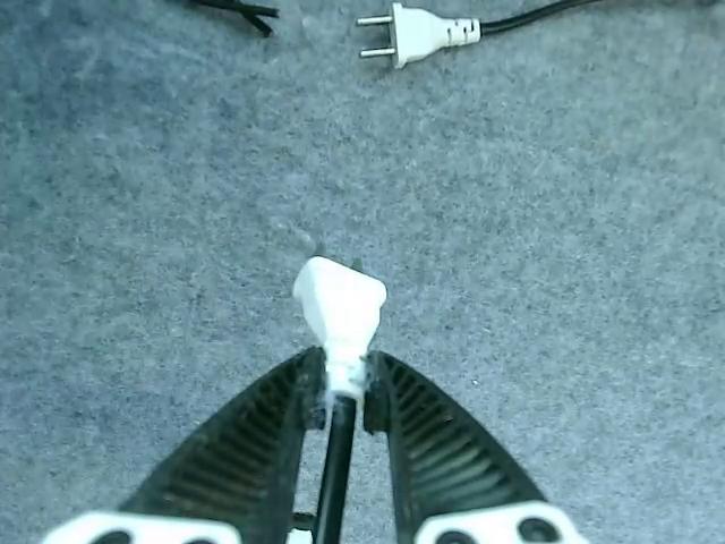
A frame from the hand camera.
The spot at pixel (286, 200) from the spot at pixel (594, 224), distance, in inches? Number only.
6
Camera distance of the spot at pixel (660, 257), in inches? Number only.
10
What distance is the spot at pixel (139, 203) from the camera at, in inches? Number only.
9
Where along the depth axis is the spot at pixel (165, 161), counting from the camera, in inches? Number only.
9
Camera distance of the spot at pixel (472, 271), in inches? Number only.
9
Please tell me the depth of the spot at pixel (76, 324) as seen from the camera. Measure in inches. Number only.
9
